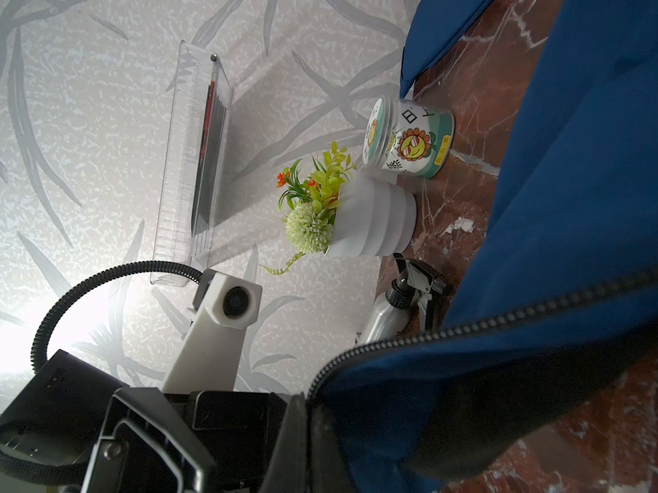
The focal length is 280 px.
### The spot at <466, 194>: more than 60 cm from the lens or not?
nope

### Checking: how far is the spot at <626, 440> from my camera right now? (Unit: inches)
Around 5.7 in.

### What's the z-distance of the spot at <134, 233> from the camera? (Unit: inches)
The depth is 20.8 in.

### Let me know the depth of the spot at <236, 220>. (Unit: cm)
Its depth is about 55.2 cm.

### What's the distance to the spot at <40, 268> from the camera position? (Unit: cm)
Approximately 51.2 cm.

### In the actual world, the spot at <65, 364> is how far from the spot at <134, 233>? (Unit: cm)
The distance is about 43.1 cm.

